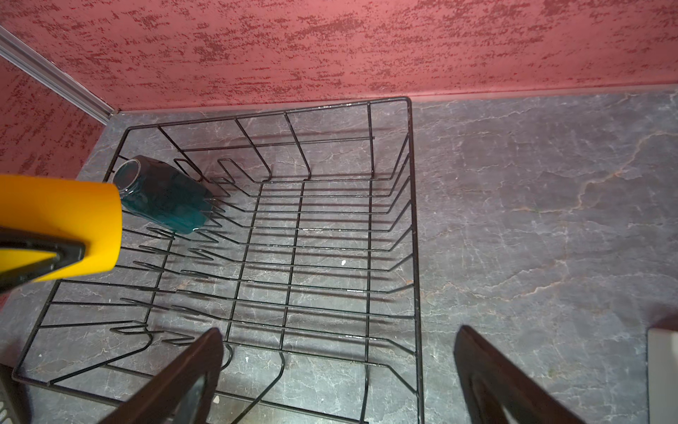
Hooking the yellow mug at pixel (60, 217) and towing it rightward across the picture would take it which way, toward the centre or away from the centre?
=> toward the centre
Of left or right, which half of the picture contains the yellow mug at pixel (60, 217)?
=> left
